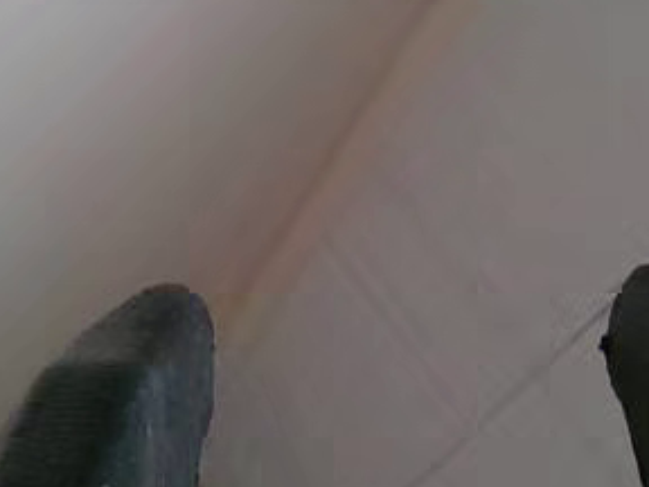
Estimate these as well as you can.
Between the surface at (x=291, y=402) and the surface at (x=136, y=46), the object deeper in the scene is the surface at (x=291, y=402).
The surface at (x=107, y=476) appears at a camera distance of 6.2cm.
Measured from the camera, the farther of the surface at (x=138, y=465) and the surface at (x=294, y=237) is the surface at (x=294, y=237).
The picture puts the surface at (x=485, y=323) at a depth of 66.8cm.
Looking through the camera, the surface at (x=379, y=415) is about 77.4cm away.
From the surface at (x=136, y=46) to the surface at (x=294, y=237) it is 33.1cm.
